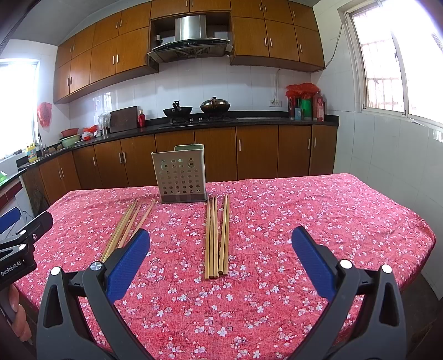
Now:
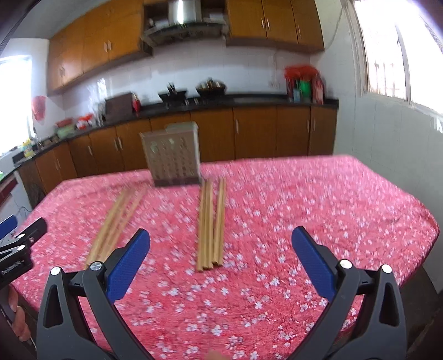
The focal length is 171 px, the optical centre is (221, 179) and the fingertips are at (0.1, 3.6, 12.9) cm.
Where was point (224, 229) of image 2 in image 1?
[228, 242]
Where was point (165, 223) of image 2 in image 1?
[173, 237]
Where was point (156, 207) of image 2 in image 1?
[164, 221]
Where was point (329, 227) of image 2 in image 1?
[325, 240]
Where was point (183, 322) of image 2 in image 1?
[191, 324]
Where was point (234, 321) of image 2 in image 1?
[238, 324]
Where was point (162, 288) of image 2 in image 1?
[172, 294]
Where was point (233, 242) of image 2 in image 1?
[237, 254]
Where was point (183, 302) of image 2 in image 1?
[192, 307]
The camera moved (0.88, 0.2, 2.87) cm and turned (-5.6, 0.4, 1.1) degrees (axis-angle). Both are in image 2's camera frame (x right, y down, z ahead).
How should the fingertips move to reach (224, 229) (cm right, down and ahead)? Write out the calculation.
Same point in image 1: (228, 242)
Lens distortion: small
Without the rotation = (228, 242) rotated by (5.6, -0.4, -1.1) degrees = (228, 223)
Disparity in y = 223 - 229 = -6 px, too small to triangulate
Depth by eye: about 28.6 cm
Right of the camera = (x - centre x) * depth / focal length = (224 - 221) * 28.6 / 171 = 0.5 cm
Down from the camera = (y - centre y) * depth / focal length = (229 - 179) * 28.6 / 171 = 8.4 cm
From the fingertips = (right, down, depth) - fingertips = (0.5, 8.4, 28.6) - (0.1, 3.6, 12.9) = (0.4, 4.8, 15.7) cm
If I closed now, would that point be between the fingertips? no
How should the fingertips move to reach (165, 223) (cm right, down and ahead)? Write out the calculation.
Same point in image 1: (173, 237)
Lens distortion: small
Without the rotation = (173, 237) rotated by (5.6, -0.4, -1.1) degrees = (174, 220)
Disparity in x = 174 - 165 = 9 px, too small to triangulate
Depth by eye: about 30.1 cm
Right of the camera: about -10.5 cm
Down from the camera: about 8.2 cm
From the fingertips = (right, down, depth) - fingertips = (-10.5, 8.2, 30.1) - (0.1, 3.6, 12.9) = (-10.6, 4.6, 17.2) cm
If I closed now, would that point be between the fingertips? no
